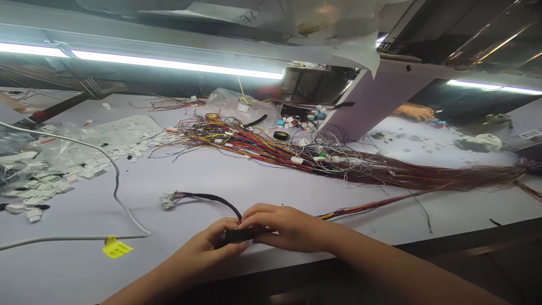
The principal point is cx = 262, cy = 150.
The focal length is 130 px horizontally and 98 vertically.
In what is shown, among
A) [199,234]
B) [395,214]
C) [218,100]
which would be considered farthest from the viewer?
[218,100]

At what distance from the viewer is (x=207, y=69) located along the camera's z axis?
0.224m

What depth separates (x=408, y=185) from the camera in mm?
444

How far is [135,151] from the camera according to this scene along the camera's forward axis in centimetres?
41.0

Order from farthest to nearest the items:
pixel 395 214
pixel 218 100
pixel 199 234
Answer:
pixel 218 100, pixel 395 214, pixel 199 234

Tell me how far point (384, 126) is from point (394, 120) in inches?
6.80

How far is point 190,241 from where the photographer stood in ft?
0.667

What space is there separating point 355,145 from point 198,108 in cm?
76.8

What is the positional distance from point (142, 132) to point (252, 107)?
459 mm

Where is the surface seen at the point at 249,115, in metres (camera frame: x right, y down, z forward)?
(-0.059, -0.219, 0.623)

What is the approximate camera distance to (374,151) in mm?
577

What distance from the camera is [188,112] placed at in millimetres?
619

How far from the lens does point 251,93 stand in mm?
1726

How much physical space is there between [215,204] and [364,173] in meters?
0.480

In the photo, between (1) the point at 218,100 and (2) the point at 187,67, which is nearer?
(2) the point at 187,67

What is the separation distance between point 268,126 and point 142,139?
47.6 centimetres

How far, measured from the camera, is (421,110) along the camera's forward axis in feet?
2.764

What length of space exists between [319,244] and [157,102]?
88.7 centimetres

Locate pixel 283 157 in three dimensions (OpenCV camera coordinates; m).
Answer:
(0.075, 0.027, 0.457)

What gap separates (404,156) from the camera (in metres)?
0.578

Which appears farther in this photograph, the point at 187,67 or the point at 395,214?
the point at 395,214

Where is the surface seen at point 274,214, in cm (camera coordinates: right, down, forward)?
(2.0, 13.0, 20.7)
